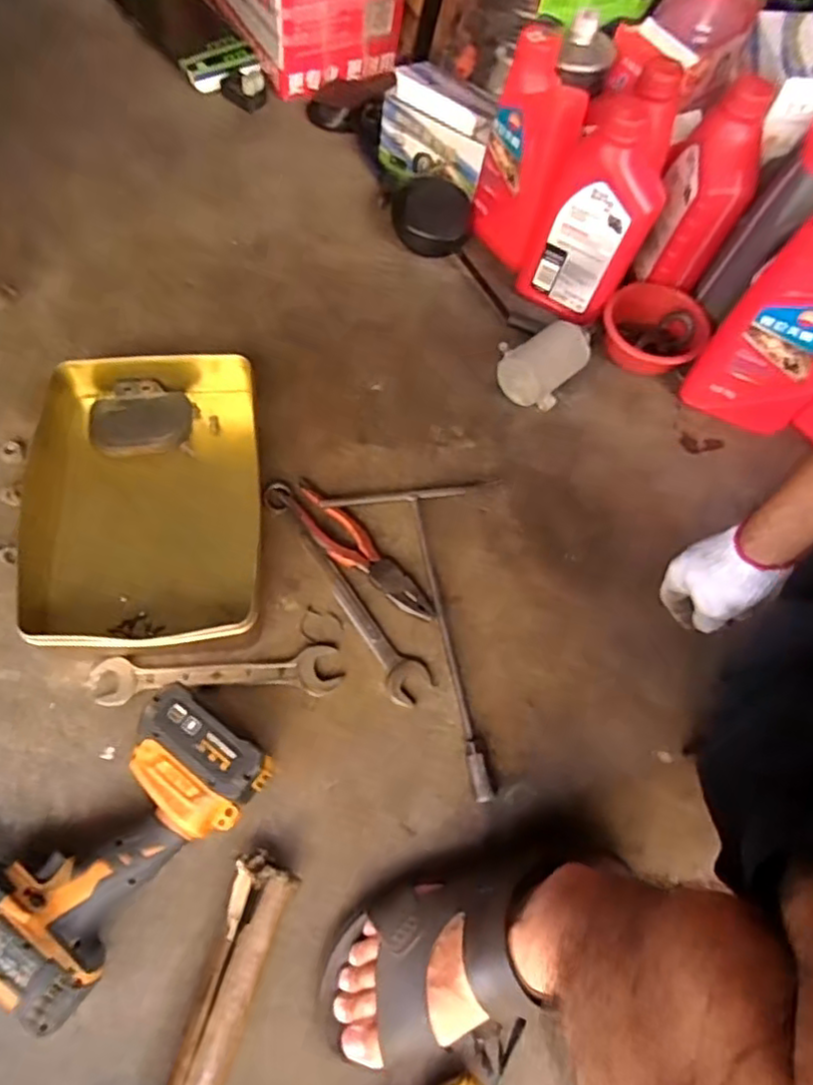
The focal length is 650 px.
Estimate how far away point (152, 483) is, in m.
0.615
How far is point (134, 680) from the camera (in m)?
0.589
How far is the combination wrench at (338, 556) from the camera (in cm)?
62.9
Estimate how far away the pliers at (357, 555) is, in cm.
64.3
